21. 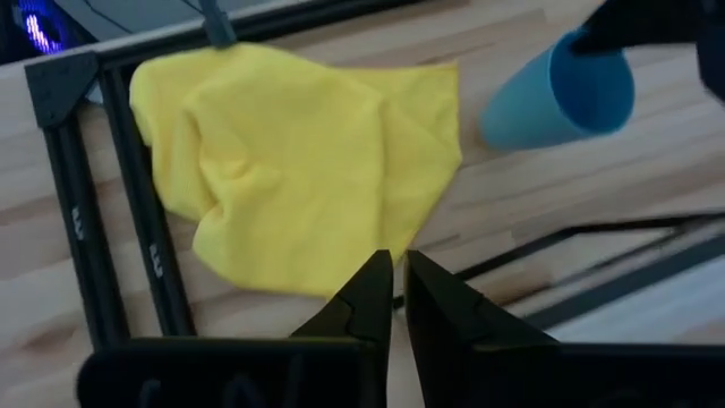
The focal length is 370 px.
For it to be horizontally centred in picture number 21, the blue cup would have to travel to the left.
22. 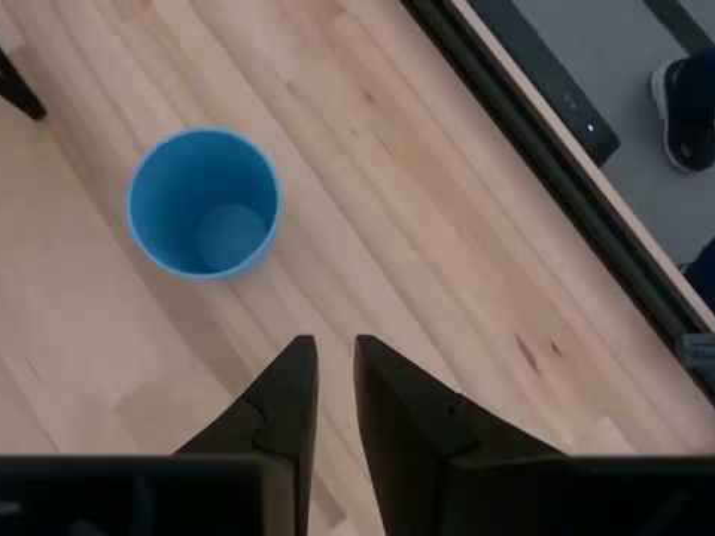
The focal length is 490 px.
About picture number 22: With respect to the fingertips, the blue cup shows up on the left side of the frame.
